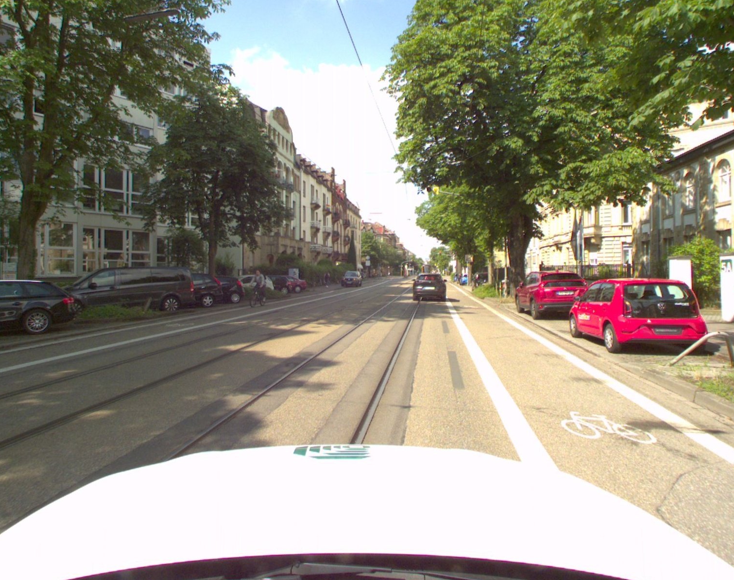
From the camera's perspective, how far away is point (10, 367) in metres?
7.23

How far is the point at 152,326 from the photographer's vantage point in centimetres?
1336

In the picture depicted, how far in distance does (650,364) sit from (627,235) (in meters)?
40.5

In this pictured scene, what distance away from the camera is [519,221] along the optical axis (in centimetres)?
2389

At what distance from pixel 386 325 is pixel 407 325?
31.4 inches

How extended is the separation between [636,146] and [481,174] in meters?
9.06

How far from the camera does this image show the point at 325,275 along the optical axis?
158 feet

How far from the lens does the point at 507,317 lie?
17.1 metres

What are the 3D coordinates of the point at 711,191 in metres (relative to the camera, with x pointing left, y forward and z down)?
(-17.81, 26.14, -5.17)

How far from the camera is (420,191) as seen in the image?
31.2 m

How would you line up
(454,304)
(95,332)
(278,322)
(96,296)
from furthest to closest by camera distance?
(454,304)
(96,296)
(278,322)
(95,332)

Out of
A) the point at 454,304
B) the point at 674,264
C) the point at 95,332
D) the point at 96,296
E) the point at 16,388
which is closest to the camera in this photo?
the point at 16,388

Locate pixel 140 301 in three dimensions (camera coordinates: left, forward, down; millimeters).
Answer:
(8665, 17253, 449)

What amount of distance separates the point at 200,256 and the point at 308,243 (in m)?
34.9

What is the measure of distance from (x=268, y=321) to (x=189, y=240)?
20705 mm

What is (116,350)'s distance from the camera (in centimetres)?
895

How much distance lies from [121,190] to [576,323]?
30.8 meters

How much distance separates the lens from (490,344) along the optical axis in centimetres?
1031

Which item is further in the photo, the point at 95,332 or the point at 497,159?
the point at 497,159

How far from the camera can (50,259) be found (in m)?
23.1

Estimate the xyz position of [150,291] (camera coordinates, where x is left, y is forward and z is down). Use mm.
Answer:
(8361, 17451, 61)

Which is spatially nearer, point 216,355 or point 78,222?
point 216,355
